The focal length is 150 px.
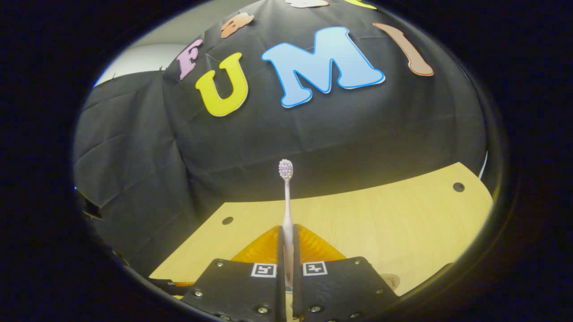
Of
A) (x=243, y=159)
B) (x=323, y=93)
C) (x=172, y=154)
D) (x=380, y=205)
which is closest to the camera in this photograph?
(x=380, y=205)

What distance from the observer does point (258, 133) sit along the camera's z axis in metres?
0.554

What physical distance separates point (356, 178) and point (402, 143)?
22.3cm

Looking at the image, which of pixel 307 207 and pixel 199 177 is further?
pixel 199 177

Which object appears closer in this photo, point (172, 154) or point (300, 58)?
point (300, 58)

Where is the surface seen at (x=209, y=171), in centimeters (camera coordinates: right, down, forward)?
(-43.6, 4.0, 73.5)

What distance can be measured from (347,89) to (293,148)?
0.300 m

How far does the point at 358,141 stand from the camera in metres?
0.421

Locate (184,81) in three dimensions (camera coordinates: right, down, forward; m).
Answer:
(-0.637, -0.597, 0.573)

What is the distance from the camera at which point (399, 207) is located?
302 mm

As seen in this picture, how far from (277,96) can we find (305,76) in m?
0.132

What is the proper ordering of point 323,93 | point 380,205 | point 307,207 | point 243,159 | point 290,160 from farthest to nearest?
point 243,159 → point 290,160 → point 307,207 → point 323,93 → point 380,205

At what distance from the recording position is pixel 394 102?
0.314 meters

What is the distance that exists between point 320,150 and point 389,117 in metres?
0.274

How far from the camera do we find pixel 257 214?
514 mm

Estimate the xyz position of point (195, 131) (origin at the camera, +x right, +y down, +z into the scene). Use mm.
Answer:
(-511, -216, 670)

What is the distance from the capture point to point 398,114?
0.326 m

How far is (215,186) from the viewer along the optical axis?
0.770 metres

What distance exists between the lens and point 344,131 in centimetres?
42.7

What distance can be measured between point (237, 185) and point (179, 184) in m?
0.489

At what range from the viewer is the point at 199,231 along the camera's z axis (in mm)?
452

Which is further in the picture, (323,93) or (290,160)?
(290,160)

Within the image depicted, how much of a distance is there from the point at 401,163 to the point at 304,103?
418 mm
